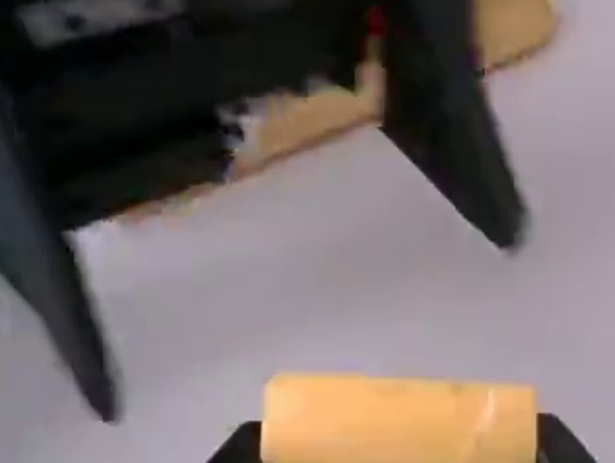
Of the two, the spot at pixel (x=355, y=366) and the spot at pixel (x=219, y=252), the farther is the spot at pixel (x=219, y=252).
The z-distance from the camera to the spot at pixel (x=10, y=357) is 54.5 cm.
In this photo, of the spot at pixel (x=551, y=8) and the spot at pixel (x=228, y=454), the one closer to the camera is the spot at pixel (x=228, y=454).
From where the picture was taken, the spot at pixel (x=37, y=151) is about 19.3 cm away.
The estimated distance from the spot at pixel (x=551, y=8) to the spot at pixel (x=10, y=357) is 46.4 cm.
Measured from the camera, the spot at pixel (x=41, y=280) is 14.5 cm away.
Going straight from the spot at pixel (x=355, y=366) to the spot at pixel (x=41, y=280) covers 30.8 cm.
